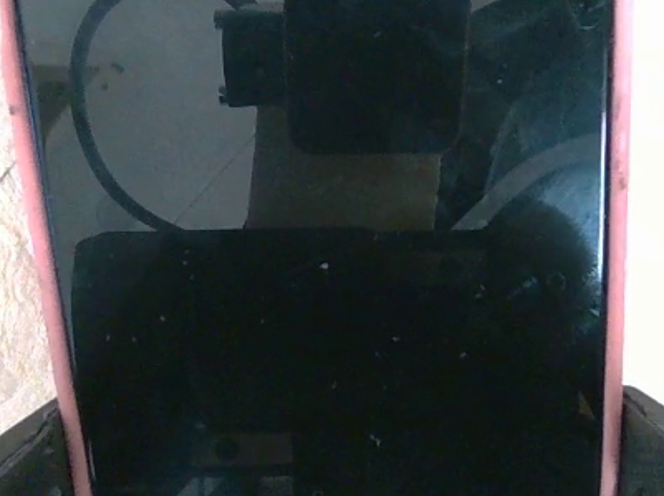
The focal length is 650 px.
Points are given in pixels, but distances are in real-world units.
Going straight from the spot at x=151, y=486 to the spot at x=181, y=141 covers 47 mm.
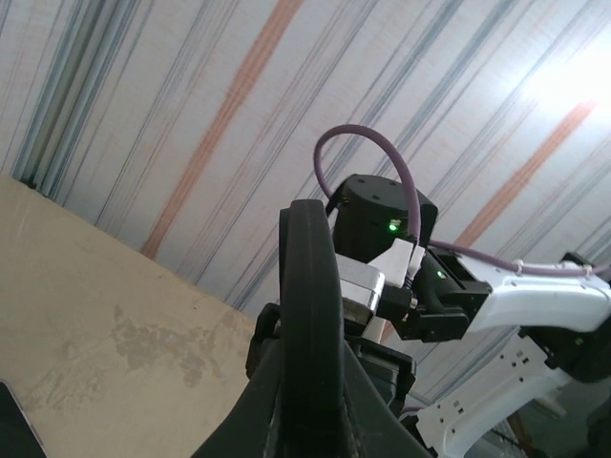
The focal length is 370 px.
Going straight from the spot at x=313, y=206 to the spot at x=581, y=367 covers 463 mm.
